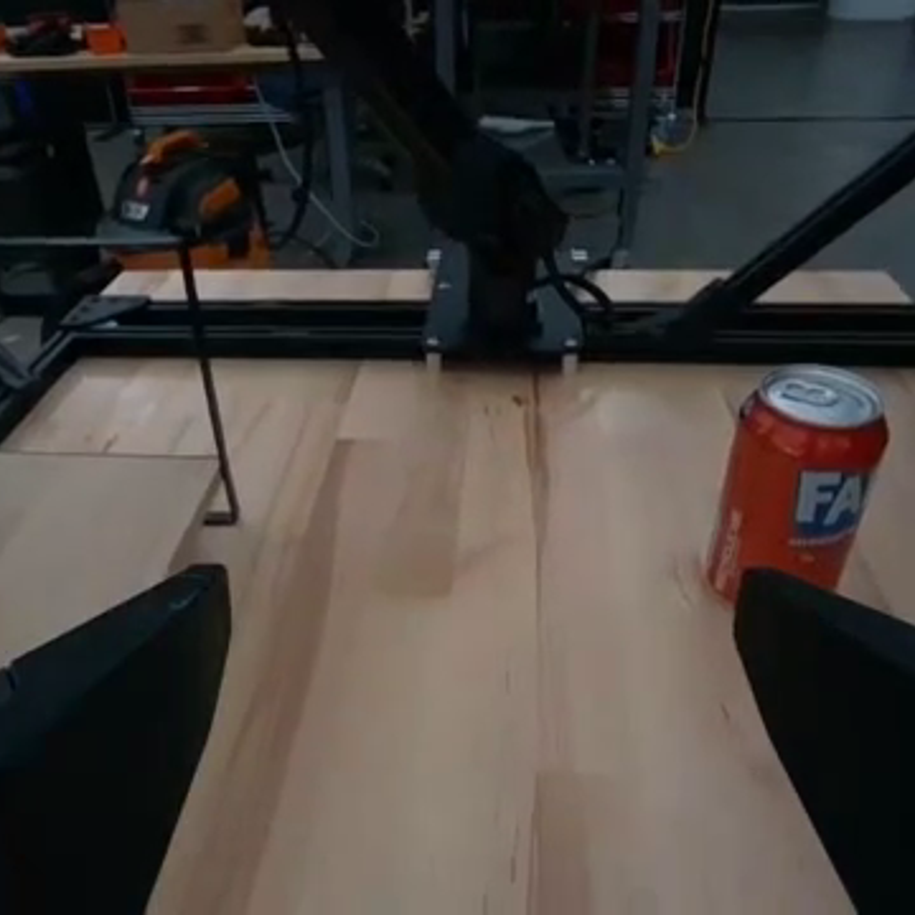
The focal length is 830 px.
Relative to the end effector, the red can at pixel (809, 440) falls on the right.
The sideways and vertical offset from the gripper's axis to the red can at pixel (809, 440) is 0.16 m right and 0.06 m down.
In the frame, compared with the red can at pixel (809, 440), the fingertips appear lower.
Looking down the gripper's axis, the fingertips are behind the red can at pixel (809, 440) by 0.25 m.
